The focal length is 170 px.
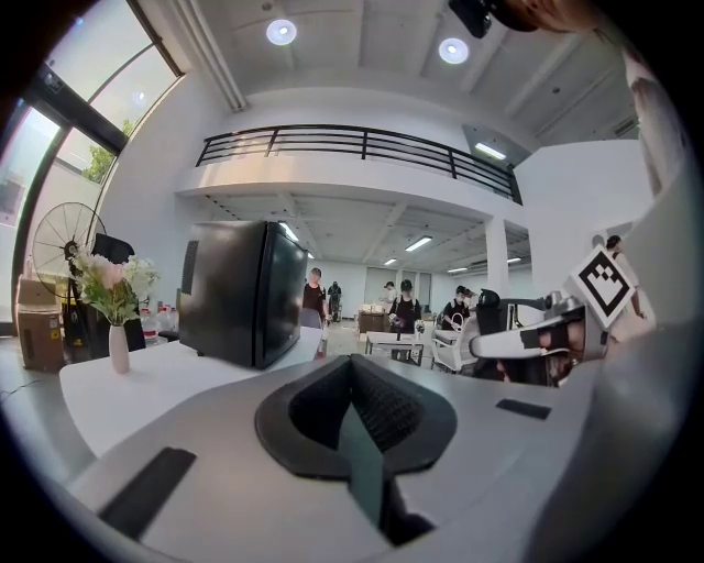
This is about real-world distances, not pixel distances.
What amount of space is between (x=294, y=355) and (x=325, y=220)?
10.569 feet

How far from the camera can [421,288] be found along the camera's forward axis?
5.730 m

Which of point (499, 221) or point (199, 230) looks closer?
point (199, 230)

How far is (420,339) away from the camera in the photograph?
6.582ft

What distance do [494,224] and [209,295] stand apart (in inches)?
129.38

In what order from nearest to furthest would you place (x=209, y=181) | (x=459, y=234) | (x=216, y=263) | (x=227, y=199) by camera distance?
(x=216, y=263), (x=209, y=181), (x=227, y=199), (x=459, y=234)

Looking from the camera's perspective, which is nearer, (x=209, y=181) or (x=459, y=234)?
(x=209, y=181)

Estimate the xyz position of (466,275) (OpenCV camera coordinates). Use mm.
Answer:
(4477, -24, 5558)

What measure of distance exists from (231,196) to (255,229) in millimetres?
3232

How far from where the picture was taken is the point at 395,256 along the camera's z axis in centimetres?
557.7

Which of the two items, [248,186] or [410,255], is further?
[410,255]

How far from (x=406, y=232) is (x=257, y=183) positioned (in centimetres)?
323.9

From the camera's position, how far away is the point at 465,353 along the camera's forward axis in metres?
1.318

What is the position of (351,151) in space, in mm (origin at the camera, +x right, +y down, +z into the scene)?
(24, -1914, 2174)

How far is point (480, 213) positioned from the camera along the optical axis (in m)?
2.065

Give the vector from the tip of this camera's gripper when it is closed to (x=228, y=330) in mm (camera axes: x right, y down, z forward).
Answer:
(-393, 119, 331)

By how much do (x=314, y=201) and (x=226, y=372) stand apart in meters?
2.997

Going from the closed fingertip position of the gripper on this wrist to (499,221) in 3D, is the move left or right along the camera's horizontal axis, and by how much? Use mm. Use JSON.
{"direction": "right", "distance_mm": 2384}

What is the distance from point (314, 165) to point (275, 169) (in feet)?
1.758

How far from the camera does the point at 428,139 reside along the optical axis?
2.360m

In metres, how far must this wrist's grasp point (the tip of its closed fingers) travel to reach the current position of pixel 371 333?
2.231

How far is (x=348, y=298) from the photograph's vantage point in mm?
5841

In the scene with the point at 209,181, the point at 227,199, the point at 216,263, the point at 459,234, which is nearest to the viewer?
the point at 216,263

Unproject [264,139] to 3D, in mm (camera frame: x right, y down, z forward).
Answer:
(-1451, -2337, 2141)

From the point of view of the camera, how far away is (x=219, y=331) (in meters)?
0.440

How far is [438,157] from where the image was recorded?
2.256 metres

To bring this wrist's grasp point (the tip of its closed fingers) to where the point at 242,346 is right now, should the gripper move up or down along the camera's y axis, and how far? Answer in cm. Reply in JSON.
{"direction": "down", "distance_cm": 16.7}
